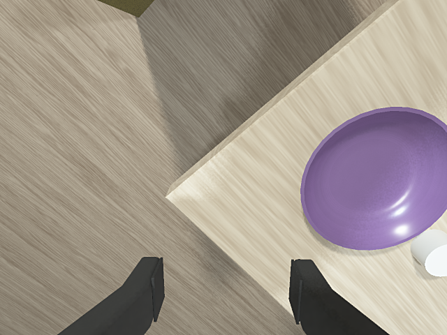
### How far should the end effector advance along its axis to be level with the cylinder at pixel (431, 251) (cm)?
9.9

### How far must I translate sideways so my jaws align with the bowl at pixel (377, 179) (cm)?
right by 12.7

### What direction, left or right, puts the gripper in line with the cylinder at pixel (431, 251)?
right

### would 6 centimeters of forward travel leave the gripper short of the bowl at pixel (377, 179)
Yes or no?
Yes.

